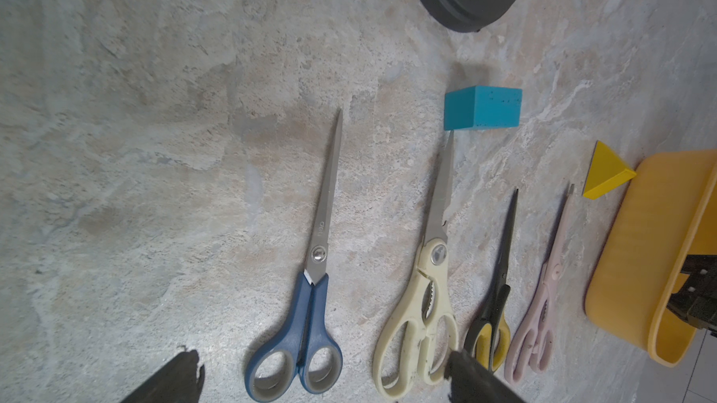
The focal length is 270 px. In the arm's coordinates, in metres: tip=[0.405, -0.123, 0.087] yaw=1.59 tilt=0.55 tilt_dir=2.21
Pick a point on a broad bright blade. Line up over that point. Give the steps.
Broad bright blade: at (318, 244)
Spot straight below the gripper: (271, 280)
Offset right in the image ≈ 0.028 m
Offset up in the image ≈ 0.018 m
Image right, in the arm's axes = (cos(yaw), sin(yaw)) = (cos(1.59), sin(1.59)) = (-0.019, 1.000)
Image up, in the arm's axes = (-sin(yaw), cos(yaw)) = (-1.000, -0.019)
Move = offset right × image right + offset up × image up = 0.028 × (-0.019, 1.000) + 0.018 × (-1.000, -0.019) = (-0.019, 0.028) m
Target = tip + move = (0.405, -0.123) + (-0.019, 0.028) = (0.386, -0.095) m
Length of the move = √((-0.019)² + 0.028²) = 0.034 m
Lined up to begin with (within 0.02 m)? 0.034 ≥ 0.02, so no
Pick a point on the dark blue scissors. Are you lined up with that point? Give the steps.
Dark blue scissors: at (302, 337)
Spot straight below the gripper: (271, 280)
Offset right in the image ≈ 0.017 m
Offset up in the image ≈ -0.037 m
Image right, in the arm's axes = (cos(yaw), sin(yaw)) = (cos(1.59), sin(1.59)) = (-0.019, 1.000)
Image up, in the arm's axes = (-sin(yaw), cos(yaw)) = (-1.000, -0.019)
Move = offset right × image right + offset up × image up = 0.017 × (-0.019, 1.000) + (-0.037) × (-1.000, -0.019) = (0.037, 0.018) m
Target = tip + move = (0.405, -0.123) + (0.037, 0.018) = (0.442, -0.105) m
Length of the move = √(0.037² + 0.018²) = 0.041 m
Lined up (within 0.02 m)? 0.041 ≥ 0.02, so no
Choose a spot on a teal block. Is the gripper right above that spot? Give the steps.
Teal block: at (477, 106)
Spot straight below the gripper: (271, 280)
Offset right in the image ≈ 0.133 m
Offset up in the image ≈ 0.098 m
Image right, in the arm's axes = (cos(yaw), sin(yaw)) = (cos(1.59), sin(1.59)) = (-0.019, 1.000)
Image up, in the arm's axes = (-sin(yaw), cos(yaw)) = (-1.000, -0.019)
Move = offset right × image right + offset up × image up = 0.133 × (-0.019, 1.000) + 0.098 × (-1.000, -0.019) = (-0.101, 0.131) m
Target = tip + move = (0.405, -0.123) + (-0.101, 0.131) = (0.304, 0.008) m
Length of the move = √((-0.101)² + 0.131²) = 0.165 m
Lined up (within 0.02 m)? 0.165 ≥ 0.02, so no
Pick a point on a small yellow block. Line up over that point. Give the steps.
Small yellow block: at (610, 173)
Spot straight below the gripper: (271, 280)
Offset right in the image ≈ 0.361 m
Offset up in the image ≈ 0.053 m
Image right, in the arm's axes = (cos(yaw), sin(yaw)) = (cos(1.59), sin(1.59)) = (-0.019, 1.000)
Image up, in the arm's axes = (-sin(yaw), cos(yaw)) = (-1.000, -0.019)
Move = offset right × image right + offset up × image up = 0.361 × (-0.019, 1.000) + 0.053 × (-1.000, -0.019) = (-0.060, 0.360) m
Target = tip + move = (0.405, -0.123) + (-0.060, 0.360) = (0.345, 0.237) m
Length of the move = √((-0.060)² + 0.360²) = 0.365 m
Lined up to begin with (within 0.02 m)? 0.365 ≥ 0.02, so no
